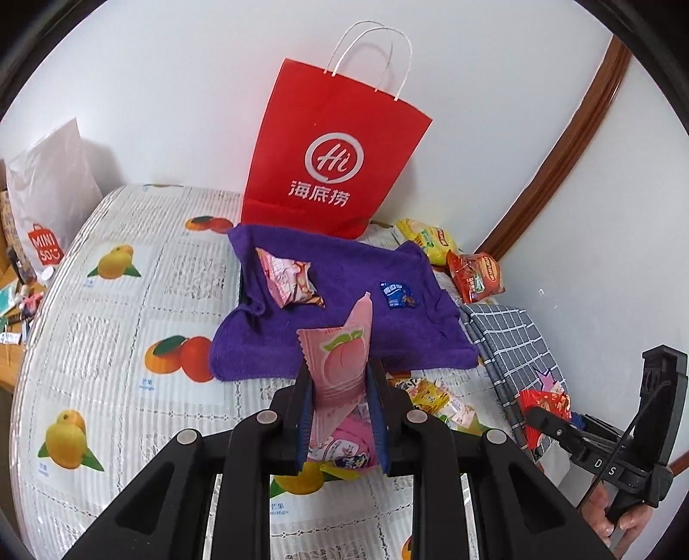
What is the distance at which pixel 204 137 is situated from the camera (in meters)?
0.358

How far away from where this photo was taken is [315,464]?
218mm

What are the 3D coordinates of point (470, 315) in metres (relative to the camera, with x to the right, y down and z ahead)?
(0.237, 0.028, 0.447)

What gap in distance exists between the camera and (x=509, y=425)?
1.103ft

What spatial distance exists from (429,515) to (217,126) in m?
0.519

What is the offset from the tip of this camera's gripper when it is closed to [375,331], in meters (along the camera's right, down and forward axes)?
(0.048, 0.010, 0.230)

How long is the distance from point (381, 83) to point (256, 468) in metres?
0.515

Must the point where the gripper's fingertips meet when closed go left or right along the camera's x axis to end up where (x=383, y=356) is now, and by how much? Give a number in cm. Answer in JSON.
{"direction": "right", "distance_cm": 4.9}

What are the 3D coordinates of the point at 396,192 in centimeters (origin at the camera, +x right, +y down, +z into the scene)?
(12.2, -23.6, 54.4)

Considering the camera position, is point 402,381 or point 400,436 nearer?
point 400,436

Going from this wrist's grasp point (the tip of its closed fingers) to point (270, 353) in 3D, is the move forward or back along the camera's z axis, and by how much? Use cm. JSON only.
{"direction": "forward", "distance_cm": 11.5}

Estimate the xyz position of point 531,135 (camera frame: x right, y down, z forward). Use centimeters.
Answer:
(47.4, -40.8, 43.5)

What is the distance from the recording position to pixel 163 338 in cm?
23.7

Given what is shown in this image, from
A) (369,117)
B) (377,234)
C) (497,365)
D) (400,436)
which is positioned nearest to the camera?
(400,436)

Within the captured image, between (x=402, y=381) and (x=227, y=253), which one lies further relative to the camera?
(x=227, y=253)

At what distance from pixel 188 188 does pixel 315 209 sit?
261 mm

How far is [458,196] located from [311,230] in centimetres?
39.2

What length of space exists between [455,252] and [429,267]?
16.1 cm

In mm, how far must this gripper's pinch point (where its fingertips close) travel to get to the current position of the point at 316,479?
157

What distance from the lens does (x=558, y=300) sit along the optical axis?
20.98 inches

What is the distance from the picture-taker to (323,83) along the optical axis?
24.3 cm

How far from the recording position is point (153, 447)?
16.6cm

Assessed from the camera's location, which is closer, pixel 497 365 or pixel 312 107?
pixel 312 107

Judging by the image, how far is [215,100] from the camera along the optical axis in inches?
12.20

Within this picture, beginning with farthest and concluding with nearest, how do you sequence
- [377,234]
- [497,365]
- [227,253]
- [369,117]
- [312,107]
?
[377,234] → [497,365] → [227,253] → [369,117] → [312,107]

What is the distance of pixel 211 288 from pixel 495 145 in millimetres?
647

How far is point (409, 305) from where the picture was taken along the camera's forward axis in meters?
0.415
